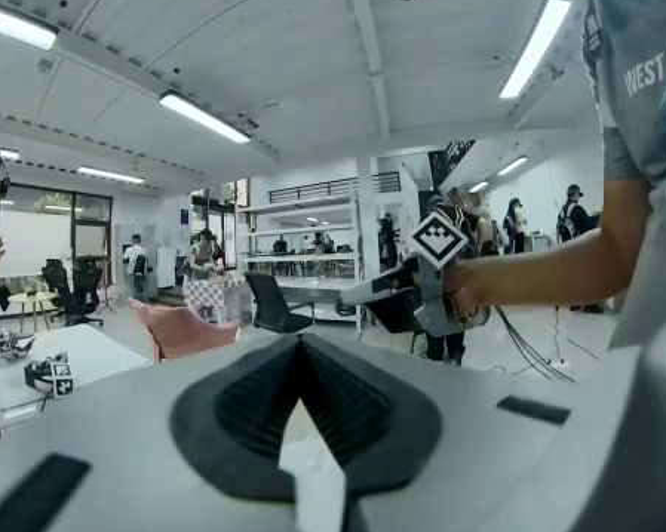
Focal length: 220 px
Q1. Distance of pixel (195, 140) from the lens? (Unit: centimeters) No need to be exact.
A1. 258 centimeters.

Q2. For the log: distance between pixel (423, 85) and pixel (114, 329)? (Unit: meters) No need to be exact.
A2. 5.39 meters.

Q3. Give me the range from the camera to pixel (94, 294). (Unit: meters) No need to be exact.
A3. 2.26 meters.

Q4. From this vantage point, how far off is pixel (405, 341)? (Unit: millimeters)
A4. 2639 millimeters.

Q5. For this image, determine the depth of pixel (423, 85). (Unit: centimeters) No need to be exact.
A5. 201 centimeters.

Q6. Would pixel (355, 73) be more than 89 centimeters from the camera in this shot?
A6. Yes.

